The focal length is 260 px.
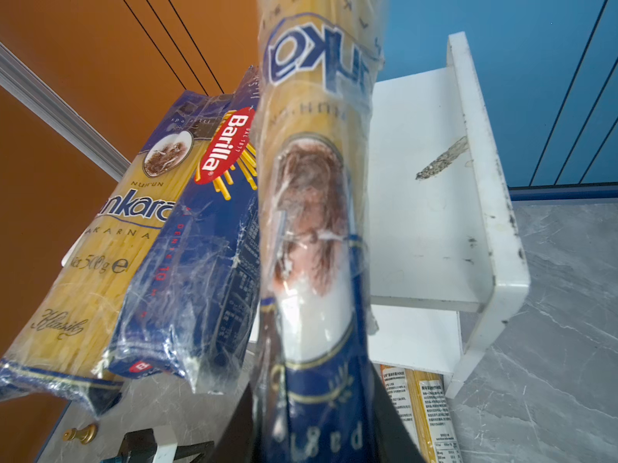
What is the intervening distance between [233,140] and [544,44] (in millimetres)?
399

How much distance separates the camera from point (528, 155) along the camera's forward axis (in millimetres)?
420

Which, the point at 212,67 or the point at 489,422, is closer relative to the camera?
the point at 489,422

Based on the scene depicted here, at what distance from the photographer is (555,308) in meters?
0.369

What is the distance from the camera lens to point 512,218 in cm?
10.4

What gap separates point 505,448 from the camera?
31.5 centimetres

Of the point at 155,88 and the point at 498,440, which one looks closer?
the point at 498,440

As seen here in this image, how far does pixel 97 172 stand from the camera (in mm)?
685

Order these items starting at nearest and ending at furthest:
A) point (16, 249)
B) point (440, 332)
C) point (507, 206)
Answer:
point (507, 206), point (440, 332), point (16, 249)

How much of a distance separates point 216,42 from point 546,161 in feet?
1.888

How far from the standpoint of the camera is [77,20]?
1.428 ft

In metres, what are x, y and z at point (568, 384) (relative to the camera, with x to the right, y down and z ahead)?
(0.338, 0.186, 0.323)

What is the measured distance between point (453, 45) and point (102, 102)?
67.3 cm

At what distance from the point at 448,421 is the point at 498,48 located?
455 mm

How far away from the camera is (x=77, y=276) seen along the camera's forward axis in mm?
174

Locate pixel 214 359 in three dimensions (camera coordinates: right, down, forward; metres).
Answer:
(-0.040, 0.051, 0.115)

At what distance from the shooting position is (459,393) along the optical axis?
35.9cm
